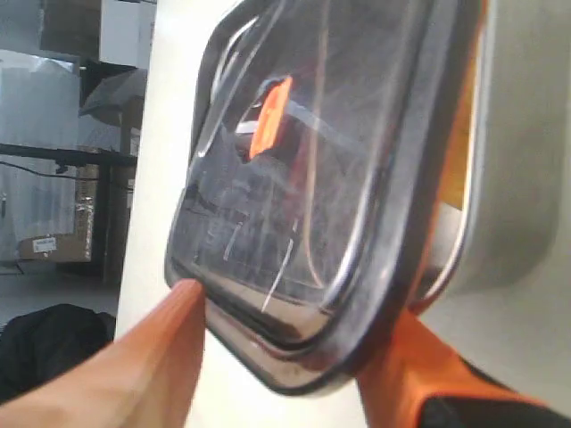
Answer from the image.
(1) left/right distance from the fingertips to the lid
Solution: right by 0.3 inches
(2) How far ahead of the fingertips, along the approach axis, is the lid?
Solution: roughly 1.4 inches
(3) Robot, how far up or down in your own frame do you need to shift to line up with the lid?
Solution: up by 1.8 inches
